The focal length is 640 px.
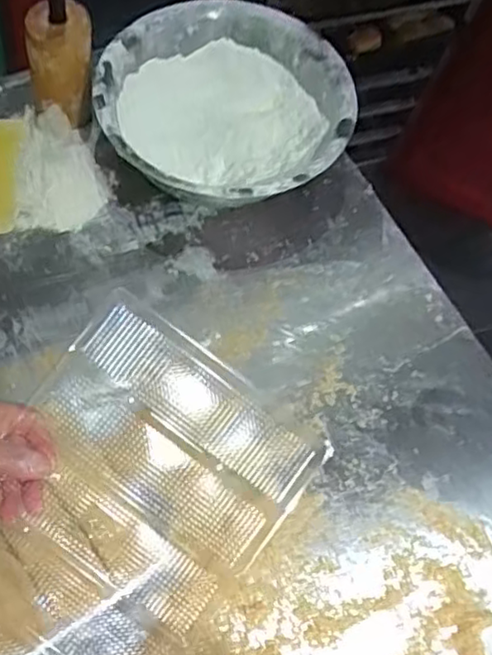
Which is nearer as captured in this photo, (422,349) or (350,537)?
(350,537)

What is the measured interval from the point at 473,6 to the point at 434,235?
0.505 metres

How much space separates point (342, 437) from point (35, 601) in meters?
0.346

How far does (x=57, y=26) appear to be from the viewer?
2.405ft

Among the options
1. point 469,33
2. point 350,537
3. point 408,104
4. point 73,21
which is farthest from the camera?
point 408,104

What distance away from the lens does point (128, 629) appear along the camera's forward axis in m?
0.517

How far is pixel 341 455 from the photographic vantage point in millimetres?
662

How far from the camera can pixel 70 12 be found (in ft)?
2.421

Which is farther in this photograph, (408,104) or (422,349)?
(408,104)

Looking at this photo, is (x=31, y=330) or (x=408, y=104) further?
(x=408, y=104)

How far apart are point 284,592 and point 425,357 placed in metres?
0.307

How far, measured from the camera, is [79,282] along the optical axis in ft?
2.355

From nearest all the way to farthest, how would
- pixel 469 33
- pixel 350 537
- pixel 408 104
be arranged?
pixel 350 537 < pixel 469 33 < pixel 408 104

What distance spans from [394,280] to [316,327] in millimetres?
113

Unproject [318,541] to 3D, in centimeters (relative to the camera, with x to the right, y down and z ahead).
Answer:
(6.7, 20.4, 60.3)

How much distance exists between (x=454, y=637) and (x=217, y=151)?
58.5cm

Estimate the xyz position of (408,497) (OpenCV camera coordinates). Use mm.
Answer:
(155, 172, 654)

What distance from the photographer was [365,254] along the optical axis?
0.814m

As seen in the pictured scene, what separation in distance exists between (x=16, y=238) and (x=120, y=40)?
0.253 metres

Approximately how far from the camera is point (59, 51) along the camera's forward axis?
28.96 inches

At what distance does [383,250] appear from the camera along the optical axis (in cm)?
82.3

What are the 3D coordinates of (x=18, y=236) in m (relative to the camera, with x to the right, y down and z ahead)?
(-0.265, -0.101, 0.738)

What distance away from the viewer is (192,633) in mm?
531
